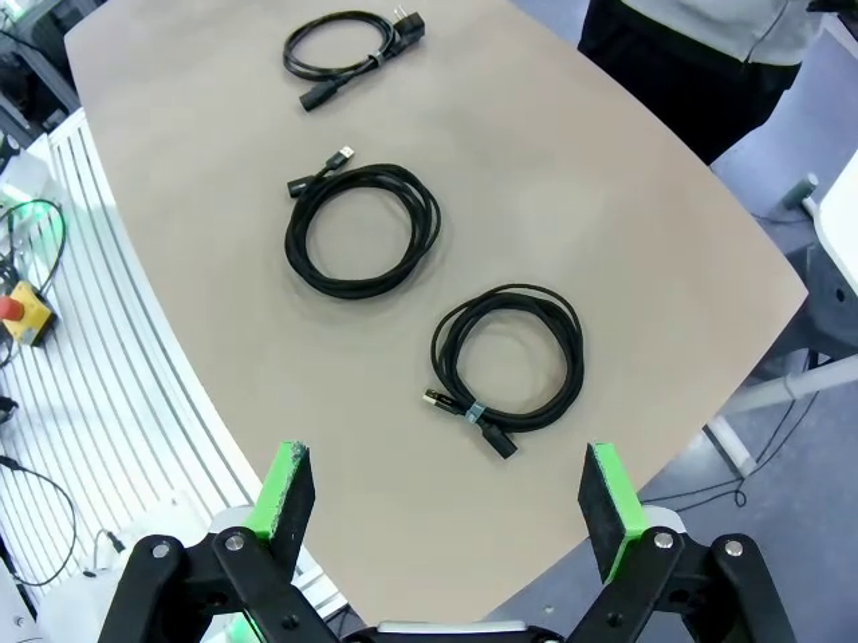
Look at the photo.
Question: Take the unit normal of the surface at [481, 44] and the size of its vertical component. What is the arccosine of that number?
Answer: Roughly 0°

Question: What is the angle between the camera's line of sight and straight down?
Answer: Roughly 16°

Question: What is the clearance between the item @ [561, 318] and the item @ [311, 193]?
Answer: Roughly 0.051 m

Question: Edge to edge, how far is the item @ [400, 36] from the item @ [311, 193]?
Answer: Roughly 0.083 m

